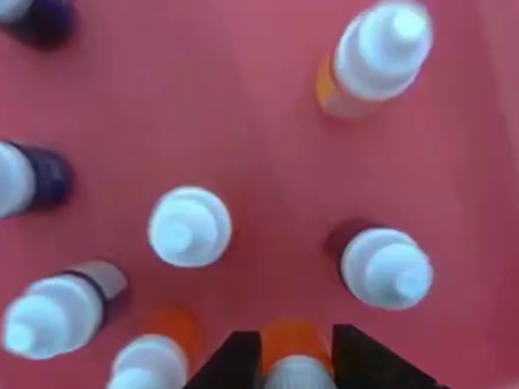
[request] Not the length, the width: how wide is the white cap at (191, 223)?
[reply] 1.7cm
